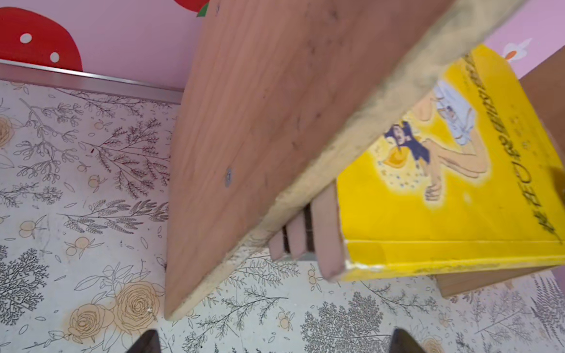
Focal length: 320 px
What depth would a depth sensor at the camera report for pixel <52, 74> in cm? No need to be exact. Just the number. 38
What's the distance from my viewpoint to pixel <159, 170> in cm? No need to be exact. Just the number. 38
Does pixel <314, 302> sit beyond the 60 cm mark from the camera? (Y/N) N
Distance of pixel <142, 32> relative to pixel <238, 205> in cm? No need to be exact. Just the number. 32
Looking at this photo, what's the depth of pixel <136, 115> in cm? No need to be exact. Just the number. 40
So how far away from us is pixel <512, 153> in this picture in cm? No need to be exact. Just the number. 20
How far does pixel <142, 32> lie from the point of view of this shot in cm? No need to be exact. Just the number. 38
How much is the distance from pixel <512, 153> to pixel <136, 115> in cm? No need to be exact. Just the number. 38
